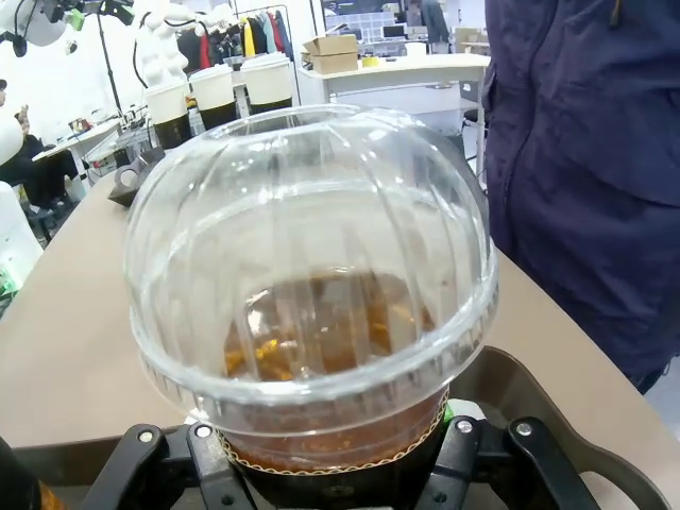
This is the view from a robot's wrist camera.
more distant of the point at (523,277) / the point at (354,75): the point at (354,75)
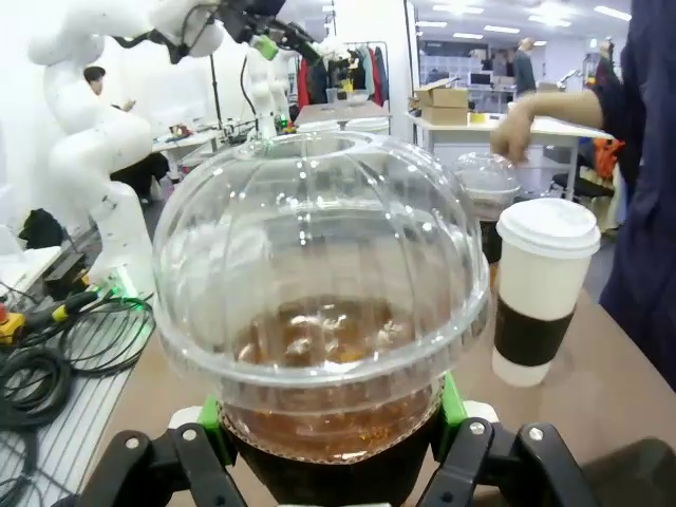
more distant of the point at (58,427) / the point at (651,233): the point at (58,427)
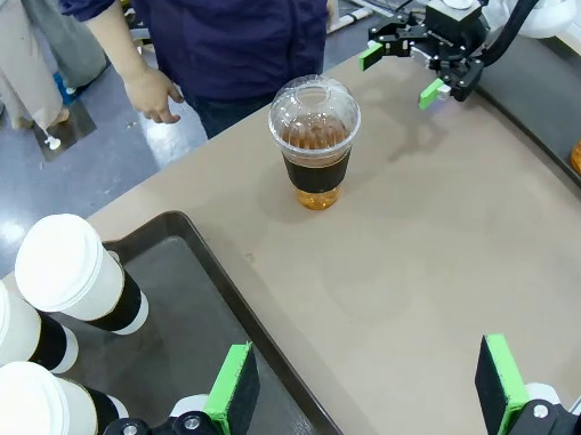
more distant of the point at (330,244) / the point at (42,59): the point at (42,59)
